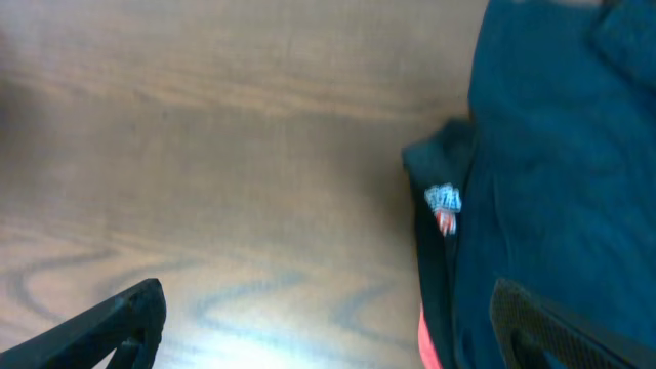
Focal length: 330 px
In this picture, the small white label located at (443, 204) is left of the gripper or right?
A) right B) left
A)

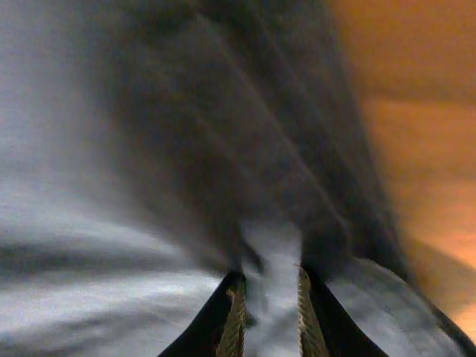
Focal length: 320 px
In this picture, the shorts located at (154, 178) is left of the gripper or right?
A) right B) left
B)

